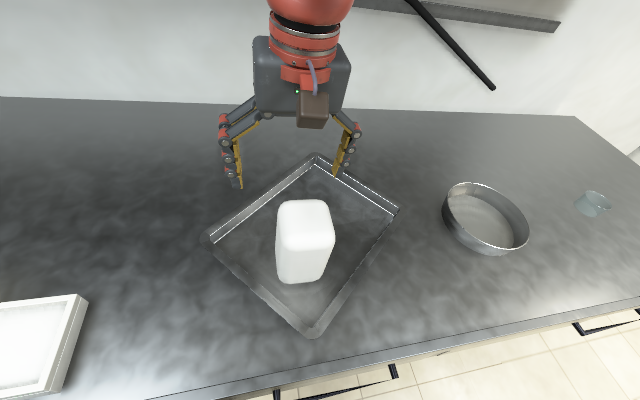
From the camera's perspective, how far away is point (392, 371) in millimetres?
837

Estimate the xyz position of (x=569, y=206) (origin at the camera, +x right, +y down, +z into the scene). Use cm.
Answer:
(101.6, 2.6, 110.6)

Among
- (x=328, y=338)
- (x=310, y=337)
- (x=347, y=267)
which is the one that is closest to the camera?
(x=310, y=337)

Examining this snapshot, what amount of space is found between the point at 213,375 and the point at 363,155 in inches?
33.92

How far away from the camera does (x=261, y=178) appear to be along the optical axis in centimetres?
93.1

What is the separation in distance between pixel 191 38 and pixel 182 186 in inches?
24.73

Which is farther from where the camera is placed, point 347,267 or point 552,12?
point 552,12

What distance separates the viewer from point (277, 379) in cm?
56.3

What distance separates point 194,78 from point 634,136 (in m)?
3.274

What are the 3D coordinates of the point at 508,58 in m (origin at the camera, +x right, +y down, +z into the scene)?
(0.981, -0.737, 1.413)

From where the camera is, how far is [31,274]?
24.67 inches

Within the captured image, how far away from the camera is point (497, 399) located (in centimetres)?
139.7

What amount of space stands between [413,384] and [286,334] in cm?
111.8

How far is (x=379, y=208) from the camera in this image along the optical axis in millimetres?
925

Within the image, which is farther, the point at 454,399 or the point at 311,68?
the point at 454,399

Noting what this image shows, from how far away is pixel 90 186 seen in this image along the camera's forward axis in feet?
2.628

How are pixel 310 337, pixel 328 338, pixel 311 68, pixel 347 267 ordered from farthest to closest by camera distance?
1. pixel 347 267
2. pixel 328 338
3. pixel 310 337
4. pixel 311 68

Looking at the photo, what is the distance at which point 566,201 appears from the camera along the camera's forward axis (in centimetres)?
112.3

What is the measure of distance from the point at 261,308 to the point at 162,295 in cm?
23.5

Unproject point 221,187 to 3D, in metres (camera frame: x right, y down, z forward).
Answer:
(-0.319, -0.040, 0.878)

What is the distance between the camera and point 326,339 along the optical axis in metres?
0.640

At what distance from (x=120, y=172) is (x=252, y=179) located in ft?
1.322
